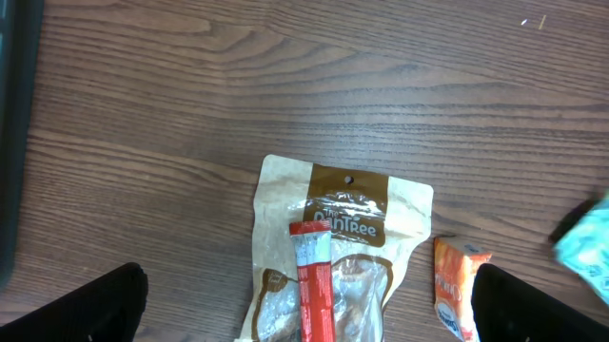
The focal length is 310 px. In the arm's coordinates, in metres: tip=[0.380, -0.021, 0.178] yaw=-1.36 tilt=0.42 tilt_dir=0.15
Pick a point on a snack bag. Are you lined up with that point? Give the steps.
Snack bag: pixel (460, 257)
Where the gripper would land: (299, 205)
Error right in the picture: about 0.126 m
Error up in the picture: about -0.038 m
Picture right, in the arm's axes = (cos(yaw), sin(yaw)) = (cos(-1.36), sin(-1.36)) = (0.209, -0.978)
Picture up, in the arm's axes = (-sin(yaw), cos(yaw)) = (0.978, 0.209)
Move = error right * picture right + error up * picture up = 0.126 * (0.209, -0.978) + (-0.038) * (0.978, 0.209) = (-0.011, -0.131) m
New position = tip + move = (0.380, -0.021) + (-0.011, -0.131) = (0.369, -0.152) m
Distance to move = sqrt((-0.011)^2 + (-0.131)^2) = 0.131 m
Lined up (within 0.02 m)? 0.131 >= 0.02, so no
